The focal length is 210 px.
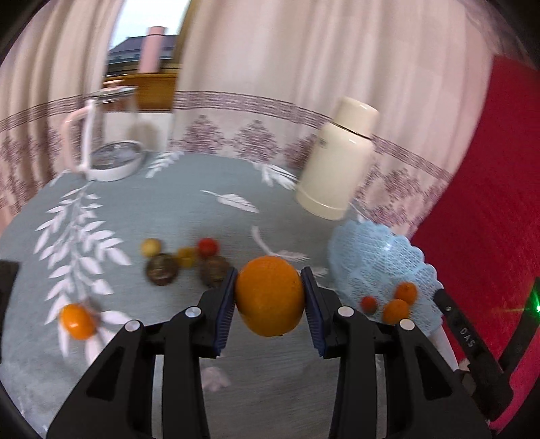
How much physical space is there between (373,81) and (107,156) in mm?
753

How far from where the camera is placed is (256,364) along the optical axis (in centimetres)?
16.6

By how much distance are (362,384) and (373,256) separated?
32.9 cm

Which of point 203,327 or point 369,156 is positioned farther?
point 369,156

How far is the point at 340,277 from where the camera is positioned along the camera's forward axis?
0.276 meters

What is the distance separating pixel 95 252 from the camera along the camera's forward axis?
203 mm

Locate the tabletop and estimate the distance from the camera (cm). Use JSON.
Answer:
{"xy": [168, 209], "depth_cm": 31.3}

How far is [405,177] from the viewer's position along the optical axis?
67.0 centimetres

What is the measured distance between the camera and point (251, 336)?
0.190 meters

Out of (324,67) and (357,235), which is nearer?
(357,235)

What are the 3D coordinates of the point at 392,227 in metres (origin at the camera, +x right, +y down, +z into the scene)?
(0.597, 0.028, 0.876)

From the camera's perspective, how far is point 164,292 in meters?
0.204

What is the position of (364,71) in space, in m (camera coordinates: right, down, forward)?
(0.296, -0.462, 0.464)

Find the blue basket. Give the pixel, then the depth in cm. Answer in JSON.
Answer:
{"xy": [375, 256], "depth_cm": 32.8}

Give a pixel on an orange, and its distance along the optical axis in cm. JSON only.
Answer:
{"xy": [270, 297], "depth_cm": 9.2}

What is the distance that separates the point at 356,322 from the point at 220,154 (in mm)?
592

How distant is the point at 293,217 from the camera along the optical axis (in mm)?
386

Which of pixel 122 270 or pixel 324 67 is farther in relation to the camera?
pixel 324 67

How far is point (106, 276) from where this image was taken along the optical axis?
7.39 inches

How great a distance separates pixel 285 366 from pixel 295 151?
1.900 feet
